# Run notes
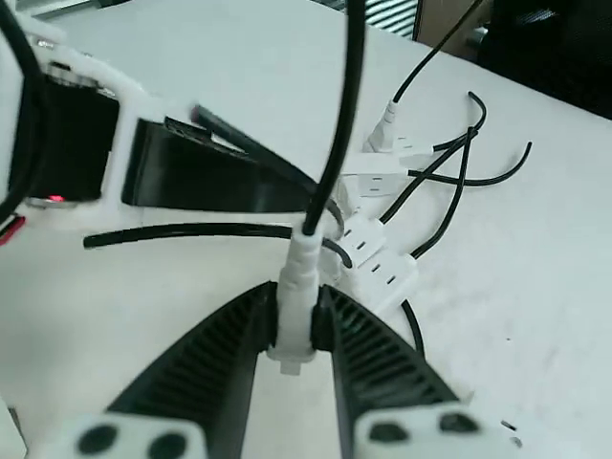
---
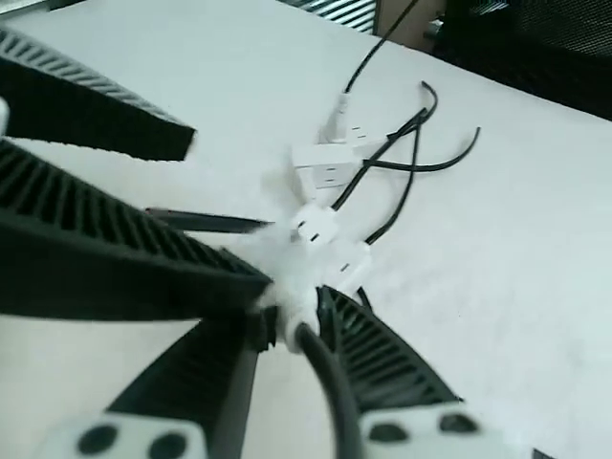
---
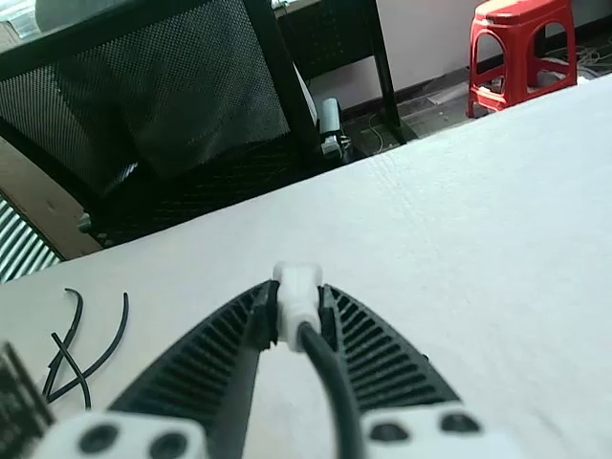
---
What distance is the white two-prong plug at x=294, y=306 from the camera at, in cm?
12.0

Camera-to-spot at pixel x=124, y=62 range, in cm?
64.1

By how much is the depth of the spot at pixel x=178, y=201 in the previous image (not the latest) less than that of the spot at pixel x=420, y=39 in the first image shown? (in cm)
84.8

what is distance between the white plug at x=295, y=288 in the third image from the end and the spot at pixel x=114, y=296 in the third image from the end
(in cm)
18.5

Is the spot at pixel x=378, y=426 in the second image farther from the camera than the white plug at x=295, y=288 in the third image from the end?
Nope

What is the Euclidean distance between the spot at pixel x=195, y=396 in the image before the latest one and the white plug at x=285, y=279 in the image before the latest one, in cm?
4.7

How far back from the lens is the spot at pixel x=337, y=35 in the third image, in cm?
171.1

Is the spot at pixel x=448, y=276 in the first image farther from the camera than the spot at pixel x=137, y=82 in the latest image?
Nope

